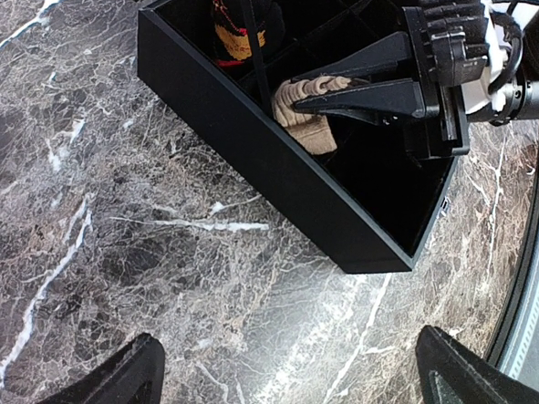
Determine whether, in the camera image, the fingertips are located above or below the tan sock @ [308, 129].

below

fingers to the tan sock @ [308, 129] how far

14.5 centimetres

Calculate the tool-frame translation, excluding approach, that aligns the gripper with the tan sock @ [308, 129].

1.3 centimetres right, then 3.8 centimetres up

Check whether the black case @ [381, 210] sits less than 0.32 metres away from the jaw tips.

yes

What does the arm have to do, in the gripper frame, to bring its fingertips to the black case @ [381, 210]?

8.0 centimetres right, then 3.6 centimetres down, then 16.6 centimetres forward

